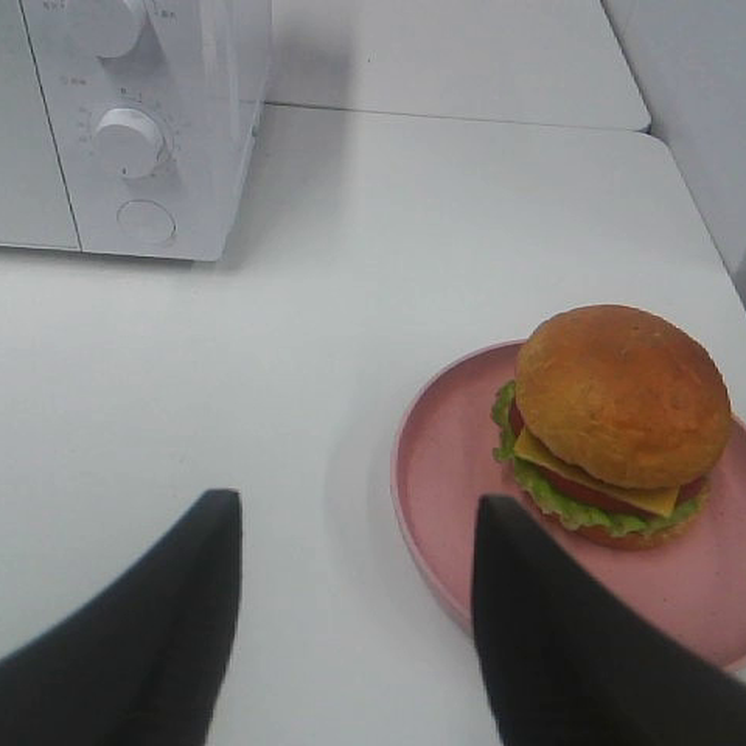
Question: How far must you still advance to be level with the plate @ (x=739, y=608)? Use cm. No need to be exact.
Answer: 20 cm.

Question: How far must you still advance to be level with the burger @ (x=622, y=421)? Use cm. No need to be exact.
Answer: 21 cm.

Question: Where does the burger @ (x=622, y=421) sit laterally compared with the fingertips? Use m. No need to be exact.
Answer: Roughly 0.11 m right for the burger @ (x=622, y=421).

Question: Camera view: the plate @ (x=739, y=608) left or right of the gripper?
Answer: Hmm, right.

